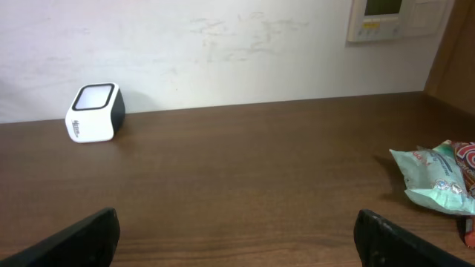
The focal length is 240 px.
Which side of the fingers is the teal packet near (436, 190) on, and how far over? 23.5 centimetres right
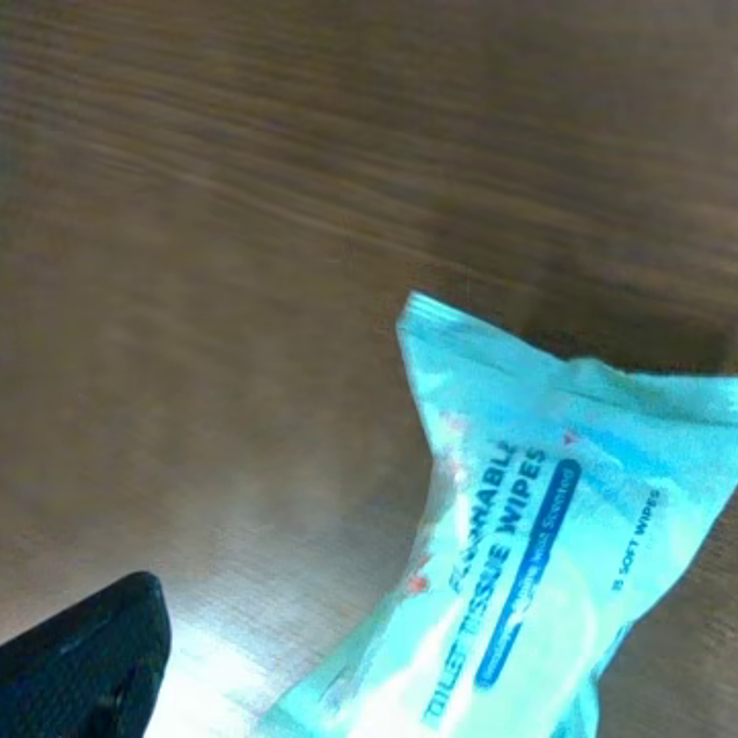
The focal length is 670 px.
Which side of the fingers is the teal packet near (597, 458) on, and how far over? 2.6 centimetres right
